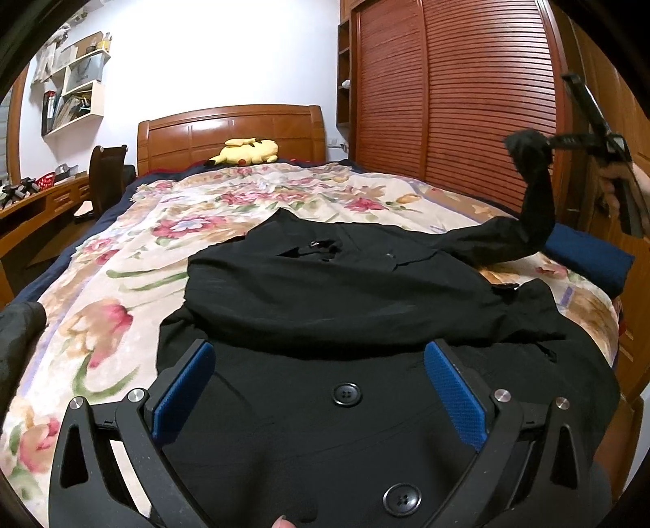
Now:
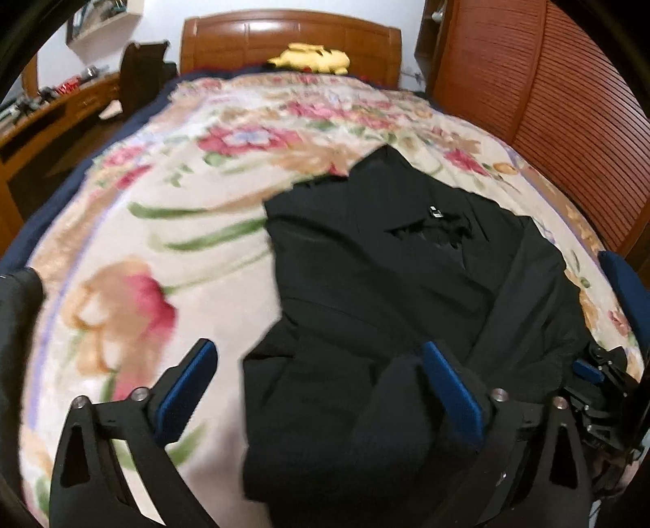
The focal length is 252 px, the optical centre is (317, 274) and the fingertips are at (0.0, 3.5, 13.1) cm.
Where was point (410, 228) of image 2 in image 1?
[286, 255]
